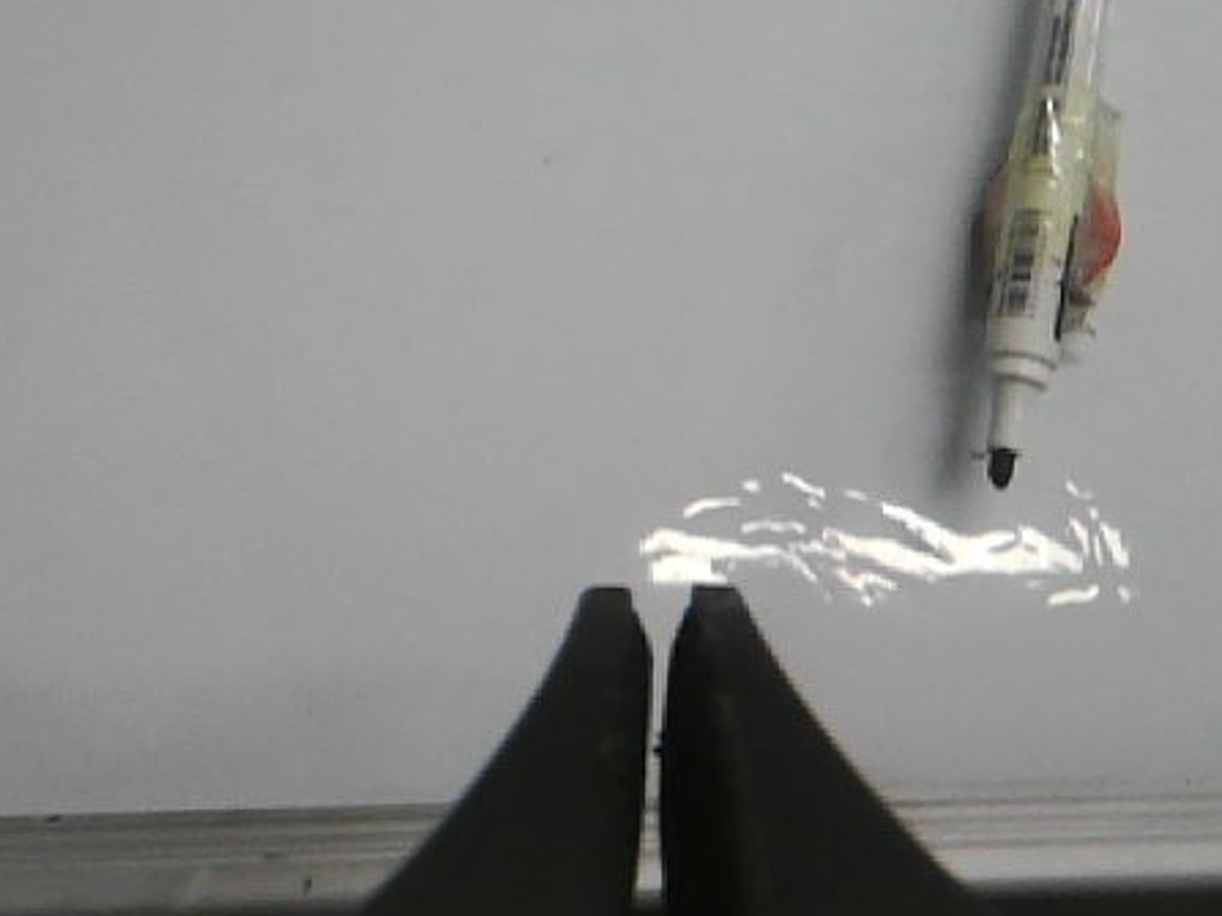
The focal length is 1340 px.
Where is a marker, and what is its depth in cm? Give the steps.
Pixel: (1053, 206)
Edges: (994, 187), (1111, 189)
Span in the image = √((1111 − 994)² + (189 − 187)²) = 117 px
Actual span ≈ 2.5 cm
Distance from the camera = focal length × actual span / span in the image = 1340 × 2.5 / 117 = 28.6 cm
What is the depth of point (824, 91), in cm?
30.1
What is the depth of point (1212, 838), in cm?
26.5
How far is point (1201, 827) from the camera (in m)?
0.266
